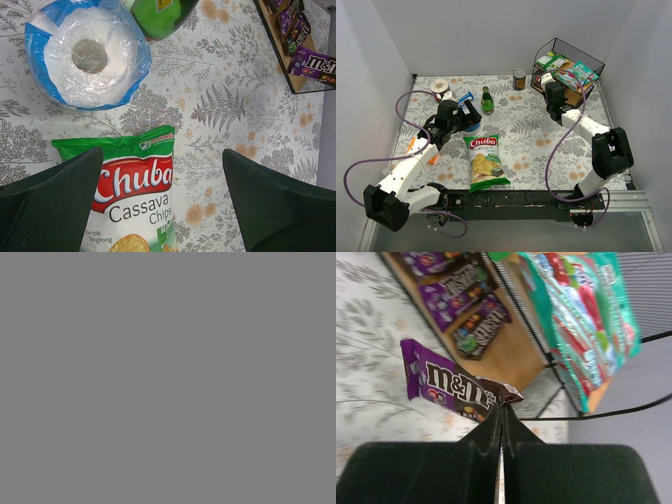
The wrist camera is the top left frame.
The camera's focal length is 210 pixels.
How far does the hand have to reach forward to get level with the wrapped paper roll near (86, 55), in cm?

9.3 cm

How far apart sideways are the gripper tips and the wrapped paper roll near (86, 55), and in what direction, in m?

left by 0.071 m

